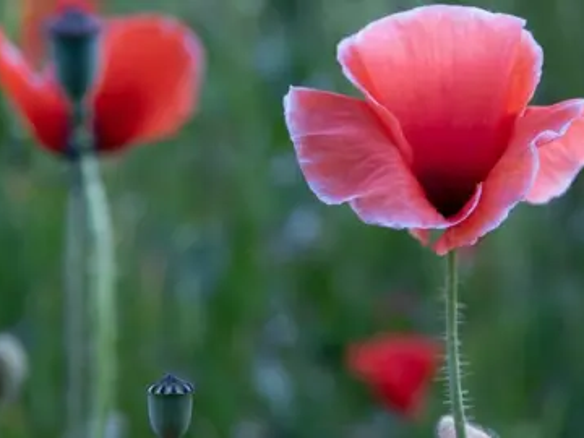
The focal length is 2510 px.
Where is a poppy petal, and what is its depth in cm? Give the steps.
Pixel: (445, 72)
Edge pixels: (339, 62), (539, 78)
Size in the image = sqrt((539 - 339)^2 + (78 - 62)^2) = 201 px
Actual size: about 4.4 cm
Depth = focal length * actual size / size in the image = 2510 * 4.4 / 201 = 54.9 cm
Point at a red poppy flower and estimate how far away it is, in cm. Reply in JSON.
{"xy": [440, 125], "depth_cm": 56.4}
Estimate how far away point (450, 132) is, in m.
0.56
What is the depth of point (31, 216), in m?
1.12
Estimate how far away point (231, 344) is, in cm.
101.8
